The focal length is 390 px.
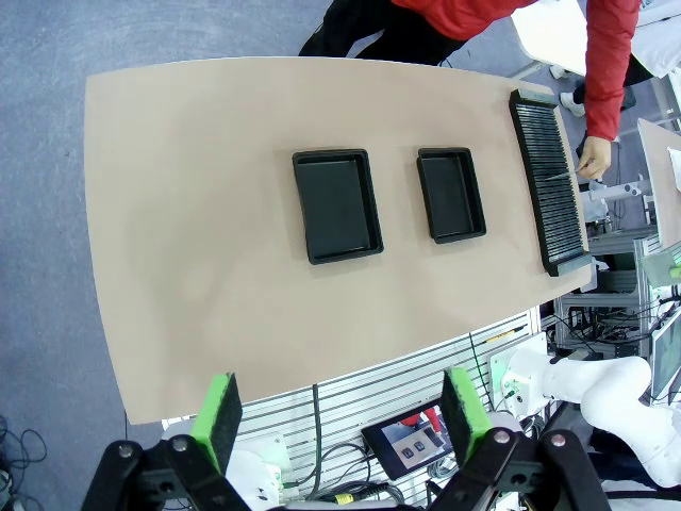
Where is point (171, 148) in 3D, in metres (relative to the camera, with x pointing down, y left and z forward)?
(-0.182, 0.276, 0.565)

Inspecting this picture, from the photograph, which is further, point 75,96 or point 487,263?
point 75,96

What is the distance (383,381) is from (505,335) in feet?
1.312

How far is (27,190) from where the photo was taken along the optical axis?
1113mm

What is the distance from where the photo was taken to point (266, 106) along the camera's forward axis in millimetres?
630

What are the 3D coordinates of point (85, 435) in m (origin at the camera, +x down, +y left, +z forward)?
(0.702, 1.018, 1.169)

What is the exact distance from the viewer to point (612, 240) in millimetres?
1724

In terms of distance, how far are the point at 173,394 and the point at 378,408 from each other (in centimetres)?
47.5

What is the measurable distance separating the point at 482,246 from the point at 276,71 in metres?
0.557

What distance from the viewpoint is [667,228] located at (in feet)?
4.269

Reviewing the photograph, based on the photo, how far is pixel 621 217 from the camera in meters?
2.644

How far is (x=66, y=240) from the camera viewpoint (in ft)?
3.886

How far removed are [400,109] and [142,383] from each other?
2.297 feet

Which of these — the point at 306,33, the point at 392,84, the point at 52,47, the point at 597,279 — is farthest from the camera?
the point at 597,279

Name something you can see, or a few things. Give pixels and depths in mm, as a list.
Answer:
- black tray (338,205): 673 mm

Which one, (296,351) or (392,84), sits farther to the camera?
(392,84)

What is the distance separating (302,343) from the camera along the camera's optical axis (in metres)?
0.638

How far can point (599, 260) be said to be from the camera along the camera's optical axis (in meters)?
2.028
